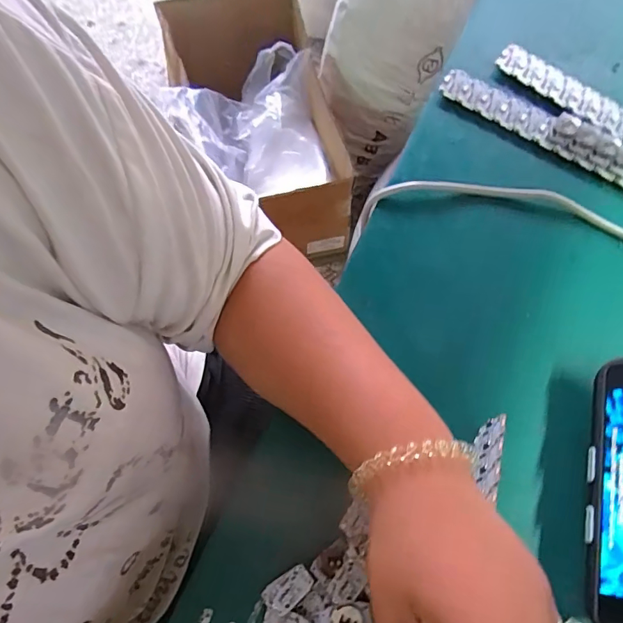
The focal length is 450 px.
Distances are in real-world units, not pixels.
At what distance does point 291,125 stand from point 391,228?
2.631ft

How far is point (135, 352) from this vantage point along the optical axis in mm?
244

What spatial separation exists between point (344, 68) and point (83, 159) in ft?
3.231

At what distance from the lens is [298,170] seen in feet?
3.596

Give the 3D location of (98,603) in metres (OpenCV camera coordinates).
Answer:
(-0.134, 0.184, 0.260)

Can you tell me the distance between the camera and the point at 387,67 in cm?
94.5

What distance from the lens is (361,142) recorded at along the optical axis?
1141mm

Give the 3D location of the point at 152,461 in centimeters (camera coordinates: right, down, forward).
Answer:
(-9.2, 8.9, 25.4)

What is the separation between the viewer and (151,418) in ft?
0.830

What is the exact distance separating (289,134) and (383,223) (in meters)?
0.774

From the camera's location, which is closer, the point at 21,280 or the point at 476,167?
the point at 21,280

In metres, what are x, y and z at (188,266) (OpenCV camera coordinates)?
(-0.065, -0.021, 0.251)

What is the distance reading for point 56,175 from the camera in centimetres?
17.6

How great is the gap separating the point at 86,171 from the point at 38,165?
0.057 feet

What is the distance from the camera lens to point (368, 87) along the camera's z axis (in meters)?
1.016

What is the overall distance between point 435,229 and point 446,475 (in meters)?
0.221

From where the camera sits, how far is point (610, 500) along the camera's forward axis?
24.7 centimetres

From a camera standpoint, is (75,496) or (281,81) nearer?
(75,496)

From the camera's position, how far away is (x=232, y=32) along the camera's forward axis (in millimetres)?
1187

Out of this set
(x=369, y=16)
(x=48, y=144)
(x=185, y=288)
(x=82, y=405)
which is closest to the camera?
(x=48, y=144)

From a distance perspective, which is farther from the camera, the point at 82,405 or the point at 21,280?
the point at 82,405

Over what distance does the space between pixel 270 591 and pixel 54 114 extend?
264 mm

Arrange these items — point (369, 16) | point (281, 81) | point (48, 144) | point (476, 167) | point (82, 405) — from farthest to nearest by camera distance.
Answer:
point (281, 81), point (369, 16), point (476, 167), point (82, 405), point (48, 144)
